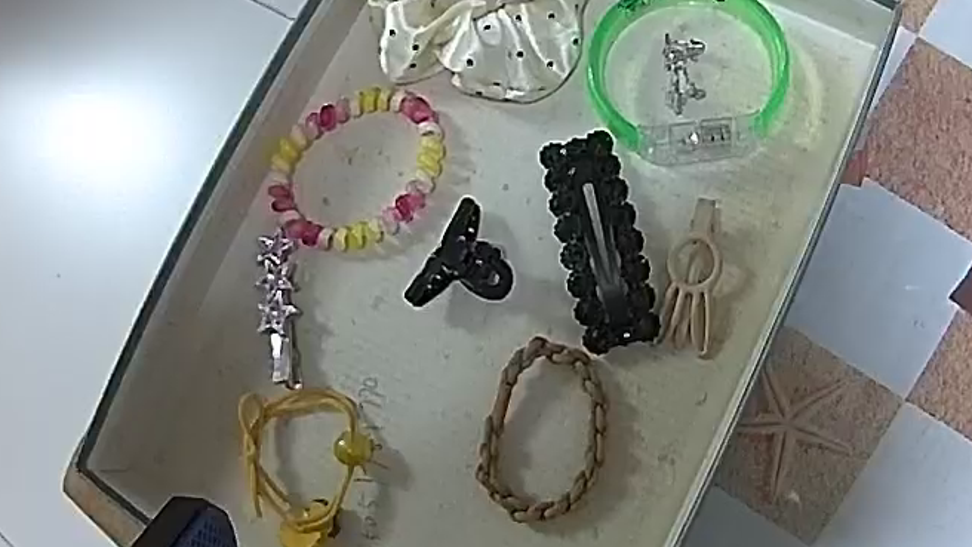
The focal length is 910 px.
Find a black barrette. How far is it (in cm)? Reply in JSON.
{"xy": [596, 229], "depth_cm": 32.6}
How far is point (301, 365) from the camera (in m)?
0.330
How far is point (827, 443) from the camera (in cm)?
31.3
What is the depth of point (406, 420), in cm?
32.2
